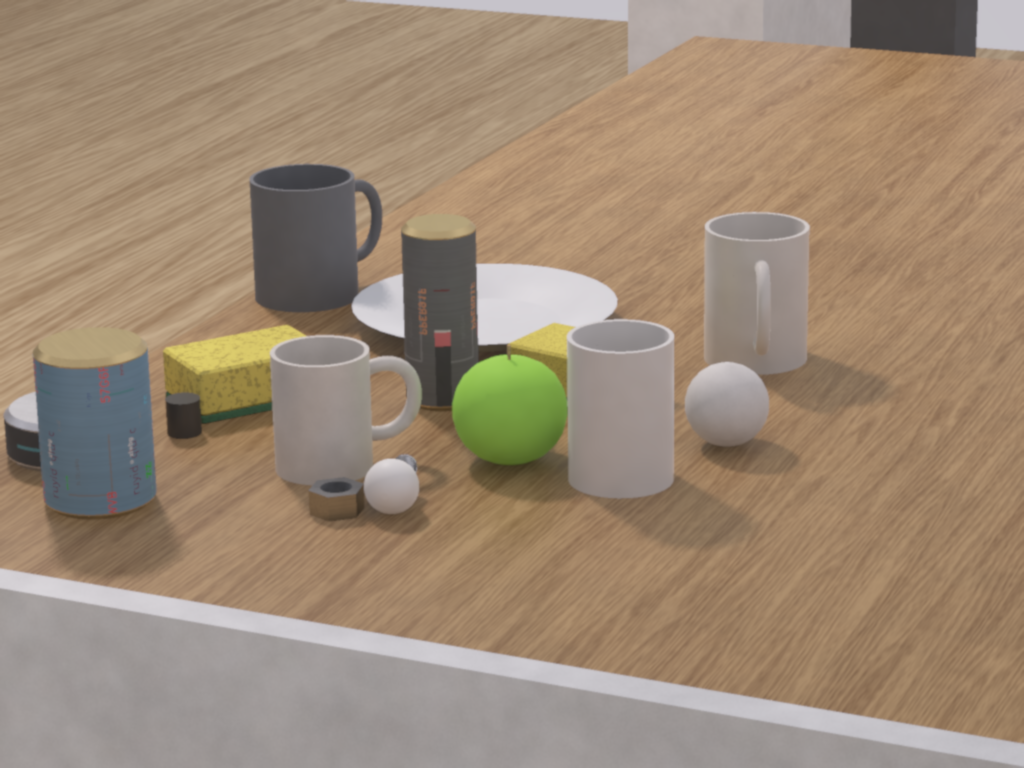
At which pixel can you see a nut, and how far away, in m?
[336,499], 1.817 m

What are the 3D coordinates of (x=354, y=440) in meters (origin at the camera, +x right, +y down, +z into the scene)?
(-0.105, 0.038, 1.881)

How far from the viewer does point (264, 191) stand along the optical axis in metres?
2.218

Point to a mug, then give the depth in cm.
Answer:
(620,408), 183.1 cm

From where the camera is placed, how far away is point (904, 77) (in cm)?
297.4

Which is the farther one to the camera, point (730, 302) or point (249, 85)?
point (249, 85)

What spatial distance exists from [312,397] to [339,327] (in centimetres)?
34.5

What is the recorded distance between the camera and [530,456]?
189.2 centimetres

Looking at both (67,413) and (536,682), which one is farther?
(67,413)

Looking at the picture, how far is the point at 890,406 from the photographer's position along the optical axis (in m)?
2.011

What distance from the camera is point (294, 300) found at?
2.237 m

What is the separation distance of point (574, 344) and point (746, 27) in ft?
9.682

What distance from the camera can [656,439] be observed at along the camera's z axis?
1846 mm

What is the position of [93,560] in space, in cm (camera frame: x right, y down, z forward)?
(-26.3, 11.1, 176.6)

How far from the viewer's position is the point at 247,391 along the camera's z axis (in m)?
2.008

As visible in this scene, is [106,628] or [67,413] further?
[67,413]

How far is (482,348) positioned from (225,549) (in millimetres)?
408

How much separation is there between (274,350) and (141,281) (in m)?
3.013

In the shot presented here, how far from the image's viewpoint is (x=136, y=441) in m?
1.824
